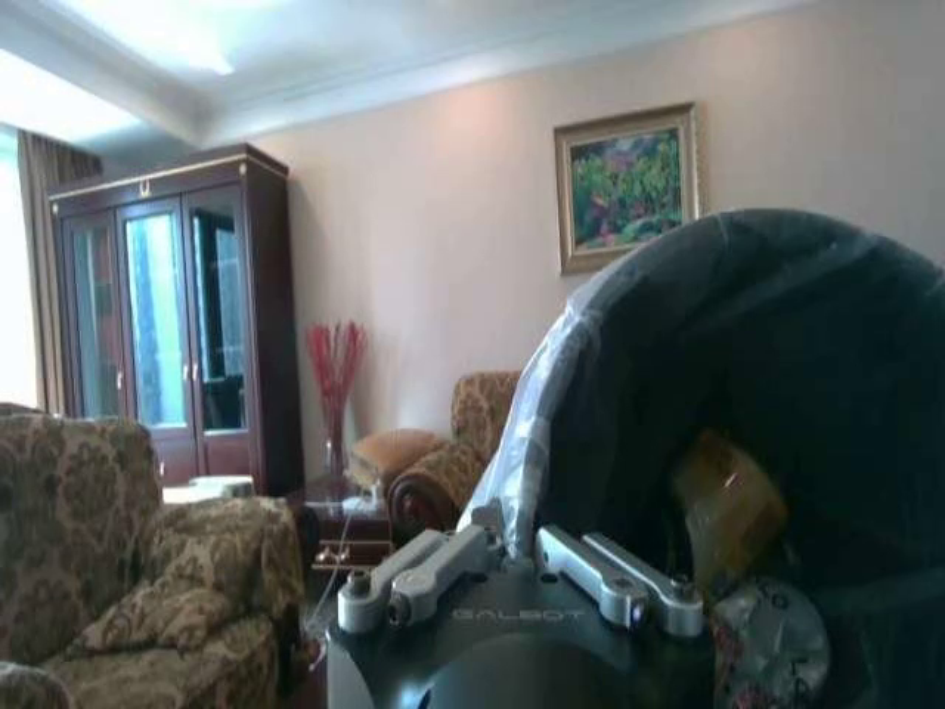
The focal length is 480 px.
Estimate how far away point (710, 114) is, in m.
2.66
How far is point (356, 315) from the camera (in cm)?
315.2
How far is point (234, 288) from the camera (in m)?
2.94
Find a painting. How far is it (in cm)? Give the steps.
Pixel: (625, 180)
Edges: (558, 193), (698, 185)
Size in pixels = √((698 − 558)² + (193 − 185)²) = 140 px
Actual size ≈ 77.4 cm
Distance = focal length × actual size / size in pixels = 480 × 77.4 / 140 = 265.4 cm
